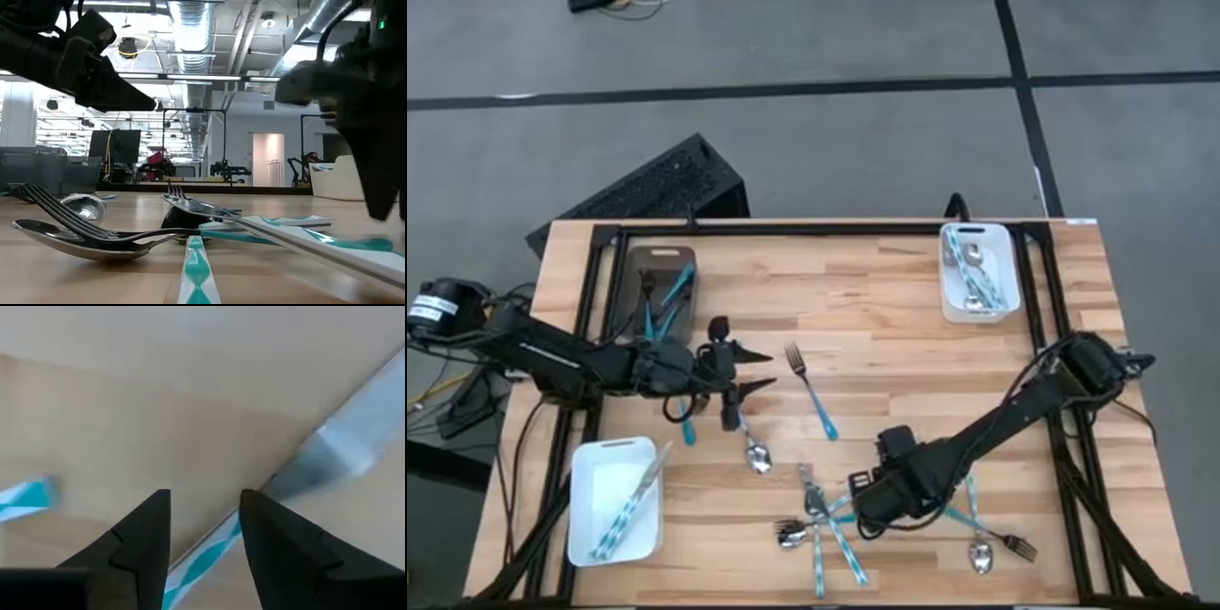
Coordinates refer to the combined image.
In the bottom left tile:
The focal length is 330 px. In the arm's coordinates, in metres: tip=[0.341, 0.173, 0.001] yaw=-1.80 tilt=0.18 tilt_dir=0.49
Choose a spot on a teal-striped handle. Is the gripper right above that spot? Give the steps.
Teal-striped handle: pixel (204, 561)
Where the gripper would land: (211, 493)
Offset right in the image ≈ -0.002 m
Offset up in the image ≈ -0.026 m
Image right, in the arm's axes = (cos(yaw), sin(yaw)) = (cos(-1.80), sin(-1.80)) = (-0.227, -0.974)
Image up, in the arm's axes = (-sin(yaw), cos(yaw)) = (0.974, -0.227)
Move = offset right × image right + offset up × image up = -0.002 × (-0.227, -0.974) + (-0.026) × (0.974, -0.227) = (-0.025, 0.008) m
New position = tip + move = (0.341, 0.173) + (-0.025, 0.008) = (0.316, 0.181) m
Length of the move = √((-0.025)² + 0.008²) = 0.026 m
Lined up (within 0.02 m)? 0.026 ≥ 0.02, so no
